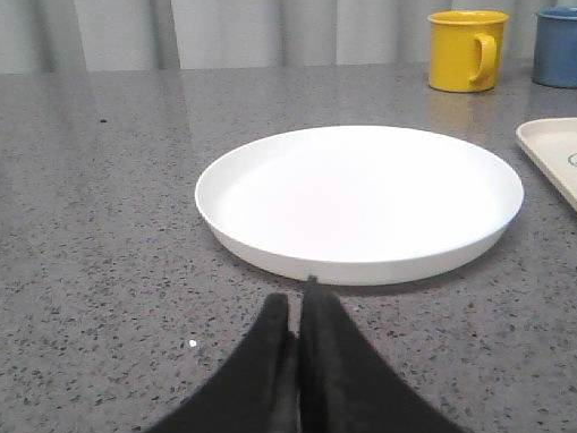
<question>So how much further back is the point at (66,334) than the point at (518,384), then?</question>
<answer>4.1 cm</answer>
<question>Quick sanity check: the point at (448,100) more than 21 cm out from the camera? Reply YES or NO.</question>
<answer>YES</answer>
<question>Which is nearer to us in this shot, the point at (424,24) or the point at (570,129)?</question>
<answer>the point at (570,129)</answer>
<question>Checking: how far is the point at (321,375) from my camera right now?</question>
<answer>8.8 cm</answer>
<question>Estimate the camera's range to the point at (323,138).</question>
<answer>40.8 cm</answer>
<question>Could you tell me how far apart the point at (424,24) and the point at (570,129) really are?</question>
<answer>31.6 cm</answer>
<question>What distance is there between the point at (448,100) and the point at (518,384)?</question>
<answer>38.0 cm</answer>
